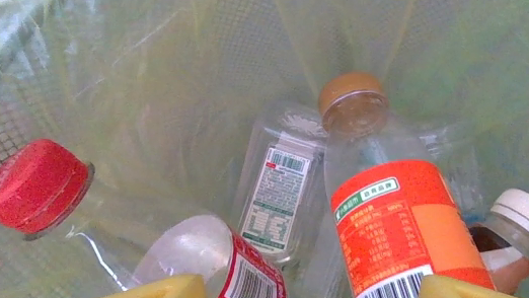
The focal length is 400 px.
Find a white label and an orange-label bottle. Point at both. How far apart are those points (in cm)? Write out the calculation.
White label: pixel (281, 183), depth: about 24.5 cm
Orange-label bottle: pixel (398, 248), depth: about 15.5 cm
Gap across the image: about 5.5 cm
Depth gap = 24.5 - 15.5 = 9.0 cm
Distance = sqrt(gap across the image^2 + depth gap^2) = sqrt(5.5^2 + 9.0^2) = 10.5 cm
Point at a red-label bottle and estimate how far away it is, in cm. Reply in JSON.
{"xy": [237, 294], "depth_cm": 16.8}
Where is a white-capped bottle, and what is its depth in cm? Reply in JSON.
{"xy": [519, 218], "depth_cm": 20.6}
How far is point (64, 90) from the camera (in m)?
0.14
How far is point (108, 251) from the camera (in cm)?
14.9
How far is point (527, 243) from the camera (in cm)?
20.3
